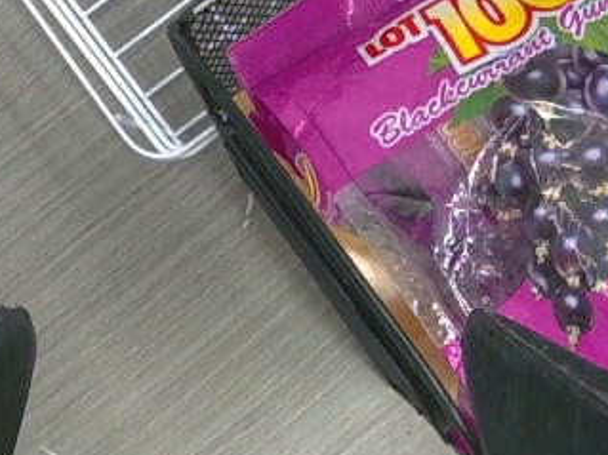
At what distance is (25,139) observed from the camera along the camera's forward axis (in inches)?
17.55

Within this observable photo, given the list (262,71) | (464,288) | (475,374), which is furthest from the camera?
(262,71)

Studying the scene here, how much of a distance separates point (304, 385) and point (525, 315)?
25.7 centimetres

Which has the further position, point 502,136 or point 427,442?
point 427,442

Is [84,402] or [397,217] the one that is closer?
[397,217]

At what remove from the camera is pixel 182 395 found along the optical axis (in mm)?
440

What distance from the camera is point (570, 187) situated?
8.05 inches

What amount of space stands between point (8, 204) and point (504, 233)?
33.5 cm

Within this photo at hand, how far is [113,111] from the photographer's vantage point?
0.449 metres

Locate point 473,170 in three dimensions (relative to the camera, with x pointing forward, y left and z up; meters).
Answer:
(0.202, -0.045, 0.015)

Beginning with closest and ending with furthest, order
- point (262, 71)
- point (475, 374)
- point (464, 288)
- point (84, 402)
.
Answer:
point (475, 374)
point (464, 288)
point (262, 71)
point (84, 402)

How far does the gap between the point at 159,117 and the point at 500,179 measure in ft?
0.928

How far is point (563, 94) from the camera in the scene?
0.202 meters

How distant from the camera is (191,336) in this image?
442 millimetres

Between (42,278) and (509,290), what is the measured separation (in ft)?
1.048

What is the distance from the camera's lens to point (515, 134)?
0.661ft

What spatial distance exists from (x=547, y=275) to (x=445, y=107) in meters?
0.053

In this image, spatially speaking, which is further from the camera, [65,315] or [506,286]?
[65,315]

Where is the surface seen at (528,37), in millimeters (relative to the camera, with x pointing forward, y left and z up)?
(211, -62, 53)

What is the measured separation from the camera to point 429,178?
0.665 ft

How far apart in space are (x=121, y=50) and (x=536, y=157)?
0.309 metres

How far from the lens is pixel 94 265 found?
0.443m

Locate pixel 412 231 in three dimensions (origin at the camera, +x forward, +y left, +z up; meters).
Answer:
(0.202, -0.029, -0.001)
